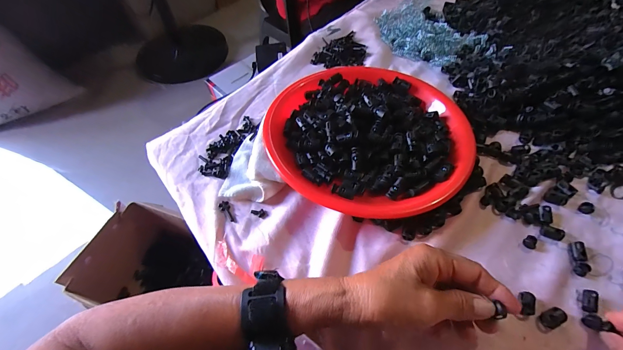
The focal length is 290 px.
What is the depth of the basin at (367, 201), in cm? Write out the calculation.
Edges: (262, 143), (476, 143)
True size ≈ 27.9 cm
Size in the image = 476 − 262 = 214 px
Depth = focal length × true size ÷ size in the image = 290 × 27.9 ÷ 214 = 37.8 cm
